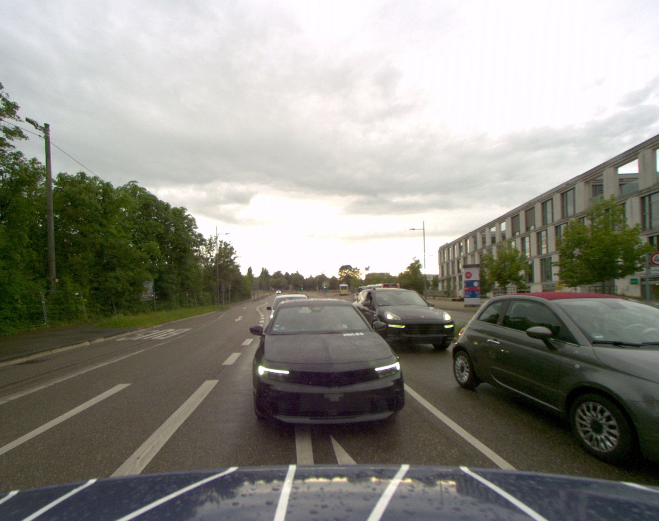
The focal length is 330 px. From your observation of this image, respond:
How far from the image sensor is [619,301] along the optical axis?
26397mm

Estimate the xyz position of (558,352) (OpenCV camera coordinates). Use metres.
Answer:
(2.28, 0.96, 3.58)

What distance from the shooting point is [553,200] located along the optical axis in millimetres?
50183

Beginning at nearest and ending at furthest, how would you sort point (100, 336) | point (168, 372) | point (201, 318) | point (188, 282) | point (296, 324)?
point (296, 324), point (168, 372), point (100, 336), point (201, 318), point (188, 282)

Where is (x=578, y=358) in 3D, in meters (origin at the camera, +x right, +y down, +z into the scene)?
(2.38, 0.97, 3.46)

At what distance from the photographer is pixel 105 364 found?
830cm

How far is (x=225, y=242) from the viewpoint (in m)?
65.7

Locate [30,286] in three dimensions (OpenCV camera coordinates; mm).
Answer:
(-14959, 1275, 14940)

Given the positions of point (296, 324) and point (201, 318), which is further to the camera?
point (201, 318)

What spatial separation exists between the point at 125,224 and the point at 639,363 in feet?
111

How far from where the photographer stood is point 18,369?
8051 mm

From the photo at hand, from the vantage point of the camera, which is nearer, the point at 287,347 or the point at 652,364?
the point at 652,364

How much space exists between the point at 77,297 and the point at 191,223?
20037mm

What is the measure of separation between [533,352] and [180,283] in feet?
127

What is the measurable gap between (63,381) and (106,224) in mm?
22378

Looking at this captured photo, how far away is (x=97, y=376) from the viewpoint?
6.84 metres

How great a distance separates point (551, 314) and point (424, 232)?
39.8 metres

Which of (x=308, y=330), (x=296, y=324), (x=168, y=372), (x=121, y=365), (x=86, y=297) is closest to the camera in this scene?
(x=296, y=324)

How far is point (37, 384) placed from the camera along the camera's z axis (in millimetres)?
6235

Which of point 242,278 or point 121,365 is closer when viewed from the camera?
point 121,365

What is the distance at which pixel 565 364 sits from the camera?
3.55 meters

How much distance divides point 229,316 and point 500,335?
24.3 metres

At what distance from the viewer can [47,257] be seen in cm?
2054
